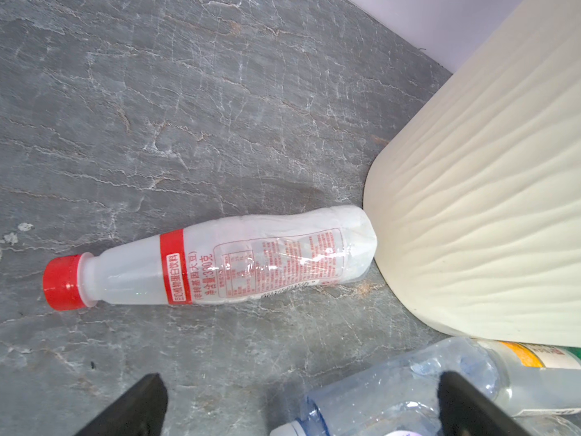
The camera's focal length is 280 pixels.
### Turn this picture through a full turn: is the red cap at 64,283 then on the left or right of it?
left

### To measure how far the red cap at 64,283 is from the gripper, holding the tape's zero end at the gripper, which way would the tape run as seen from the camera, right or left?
left

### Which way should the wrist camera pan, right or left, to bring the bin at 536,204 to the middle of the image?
right

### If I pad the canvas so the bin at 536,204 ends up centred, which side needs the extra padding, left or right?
right

